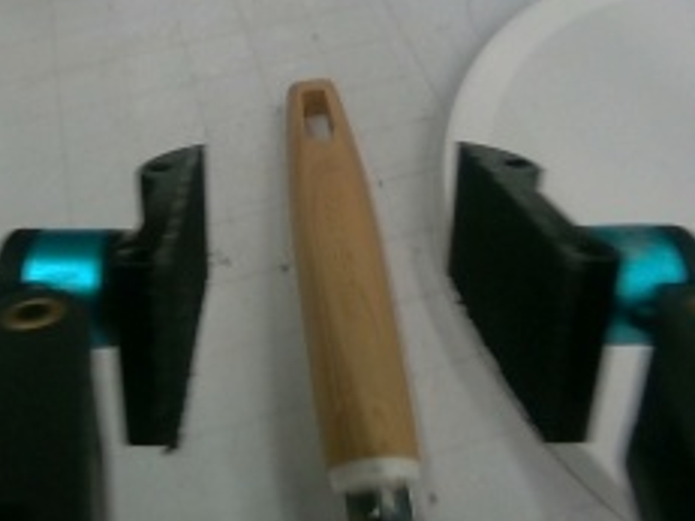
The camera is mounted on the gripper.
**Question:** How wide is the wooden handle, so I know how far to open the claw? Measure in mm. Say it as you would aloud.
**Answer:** Twenty-two millimetres.

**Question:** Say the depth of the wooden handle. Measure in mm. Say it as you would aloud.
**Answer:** One hundred fifty-four millimetres.

